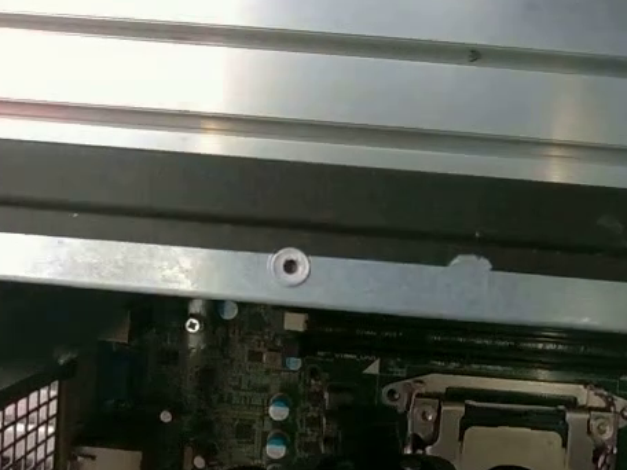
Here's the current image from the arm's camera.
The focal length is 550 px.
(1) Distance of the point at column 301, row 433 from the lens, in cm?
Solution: Approx. 22.0 centimetres.
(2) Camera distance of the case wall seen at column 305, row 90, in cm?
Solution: Approx. 23.9 centimetres.
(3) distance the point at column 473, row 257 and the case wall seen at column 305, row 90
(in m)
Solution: Approx. 0.184 metres.
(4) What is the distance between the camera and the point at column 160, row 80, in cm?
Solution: Approx. 24.2 centimetres.
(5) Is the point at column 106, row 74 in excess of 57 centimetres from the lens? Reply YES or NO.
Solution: NO.
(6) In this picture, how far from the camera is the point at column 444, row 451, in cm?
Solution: Approx. 21.1 centimetres.
